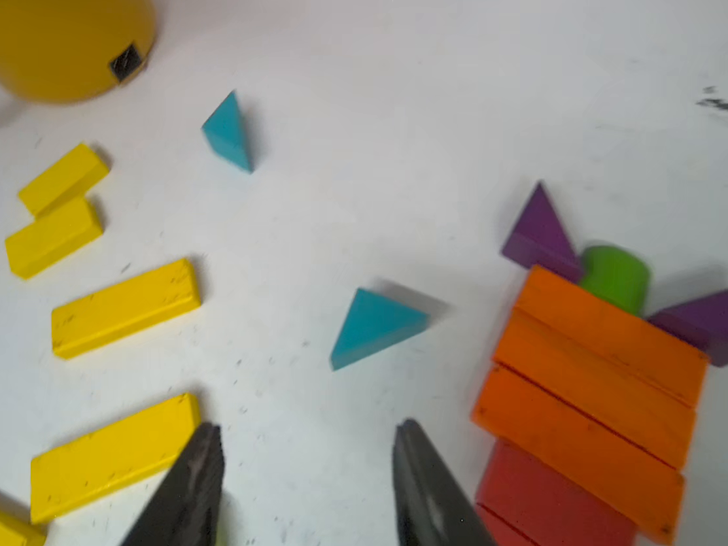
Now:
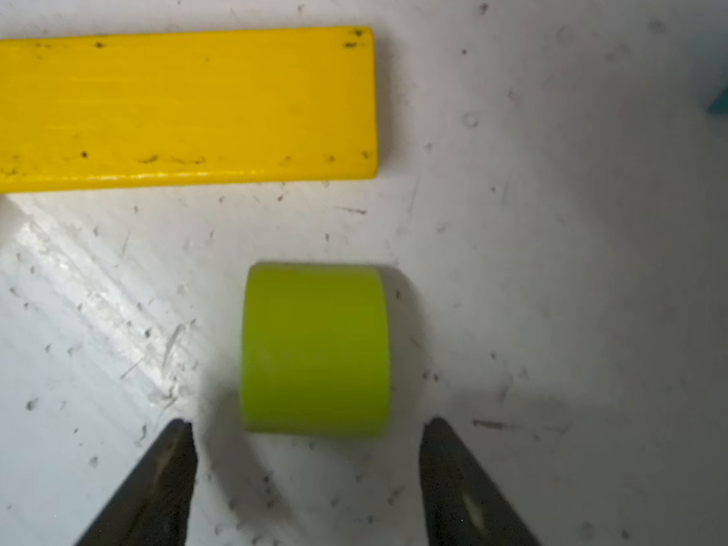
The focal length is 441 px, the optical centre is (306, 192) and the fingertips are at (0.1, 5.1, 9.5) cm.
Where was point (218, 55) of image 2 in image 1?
[134, 423]
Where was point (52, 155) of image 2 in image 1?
[74, 489]
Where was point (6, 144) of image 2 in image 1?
[56, 491]
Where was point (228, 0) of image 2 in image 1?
[142, 396]
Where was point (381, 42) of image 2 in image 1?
[200, 392]
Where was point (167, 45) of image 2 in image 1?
[115, 427]
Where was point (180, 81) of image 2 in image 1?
[121, 439]
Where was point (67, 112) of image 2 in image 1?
[79, 468]
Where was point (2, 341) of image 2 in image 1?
out of view
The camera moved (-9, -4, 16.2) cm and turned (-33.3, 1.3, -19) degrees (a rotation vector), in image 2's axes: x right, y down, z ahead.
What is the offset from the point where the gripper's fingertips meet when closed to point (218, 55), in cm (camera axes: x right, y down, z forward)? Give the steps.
Same point in image 1: (134, 423)
Lens distortion: small
Corrected for the turn = (134, 423) rotated by (33.3, -1.3, 19) degrees = (116, 90)
Parallax in x = 116 − 218 = -102 px
Pixels from centre = 116 − 306 = -190 px
Depth = (focal length × move right − pixels from centre × move ahead) ÷ parallax = (441 × (-9) − (-190) × 16.2) ÷ (-102) = (-3969 − (-3078)) ÷ (-102) = -891 ÷ (-102) = 8.7 cm
Right of the camera ≈ -1.8 cm
Down from the camera ≈ -2.5 cm
Offset = (right, down, depth) − fingertips = (-1.8, -2.5, 8.7) − (0.1, 5.1, 9.5) = (-1.9, -7.6, -0.8) cm
Between the fingers? no
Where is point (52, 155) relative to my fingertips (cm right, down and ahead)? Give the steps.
Same point in image 1: (74, 489)
Lens distortion: small, but non-square pixels can throw off triangulation
Depth by eye ≈ 8.8 cm
Right of the camera = (x − centre x) × depth ÷ focal length = (52 − 306) × 8.8 ÷ 441 = -5.1 cm
Down from the camera = (y − centre y) × depth ÷ focal length = (155 − 192) × 8.8 ÷ 441 = -0.7 cm
Offset = (right, down, depth) − fingertips = (-5.1, -0.7, 8.8) − (0.1, 5.1, 9.5) = (-5.2, -5.8, -0.7) cm
Between the fingers? no
